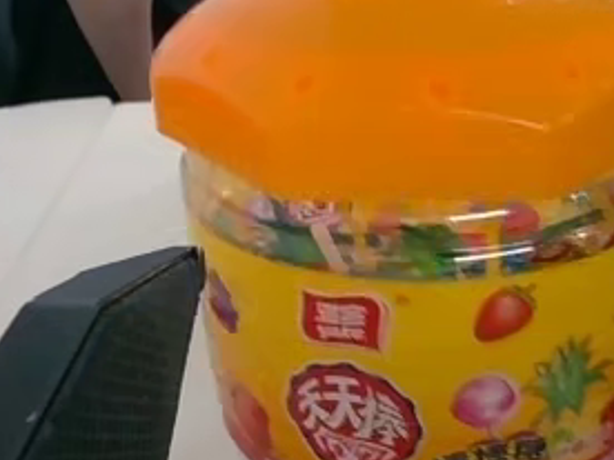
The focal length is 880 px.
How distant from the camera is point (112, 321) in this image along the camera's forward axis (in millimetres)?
78

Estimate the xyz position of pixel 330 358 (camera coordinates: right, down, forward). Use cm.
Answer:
(0.5, 2.7, 18.7)

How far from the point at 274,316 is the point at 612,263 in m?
0.07

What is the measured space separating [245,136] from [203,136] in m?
0.01

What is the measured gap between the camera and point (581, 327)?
0.18m

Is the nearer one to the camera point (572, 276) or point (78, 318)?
point (78, 318)

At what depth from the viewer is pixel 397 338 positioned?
0.586 ft

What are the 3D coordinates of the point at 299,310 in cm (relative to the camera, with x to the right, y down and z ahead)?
(-0.1, 1.6, 18.4)

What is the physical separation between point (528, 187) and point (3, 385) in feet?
0.36

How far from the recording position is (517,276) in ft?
0.56

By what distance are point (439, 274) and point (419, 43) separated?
0.04m

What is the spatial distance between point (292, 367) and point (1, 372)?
0.12 meters

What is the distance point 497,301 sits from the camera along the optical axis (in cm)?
17.3

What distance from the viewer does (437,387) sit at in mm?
184

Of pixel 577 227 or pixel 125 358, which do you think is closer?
pixel 125 358

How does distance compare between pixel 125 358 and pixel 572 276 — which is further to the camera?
pixel 572 276

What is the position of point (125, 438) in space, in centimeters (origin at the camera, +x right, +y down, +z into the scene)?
(-1.5, 1.8, 8.0)

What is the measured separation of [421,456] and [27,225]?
0.38 metres

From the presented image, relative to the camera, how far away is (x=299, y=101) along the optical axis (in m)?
0.16

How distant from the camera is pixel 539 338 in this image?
180 millimetres

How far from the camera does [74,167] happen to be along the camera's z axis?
0.60m
